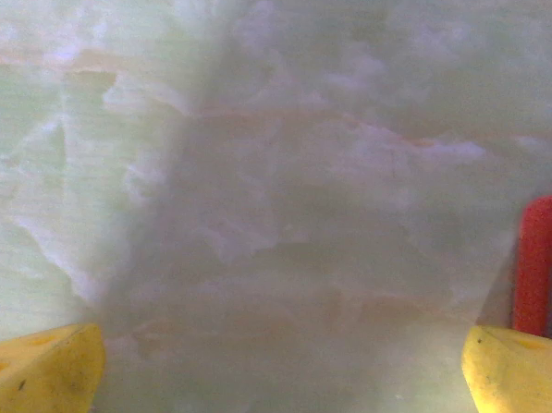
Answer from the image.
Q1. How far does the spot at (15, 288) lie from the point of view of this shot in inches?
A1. 3.9 inches

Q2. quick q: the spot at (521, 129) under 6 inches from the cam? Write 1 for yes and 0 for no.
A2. 1

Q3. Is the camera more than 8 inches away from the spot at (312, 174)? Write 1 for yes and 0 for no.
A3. 0

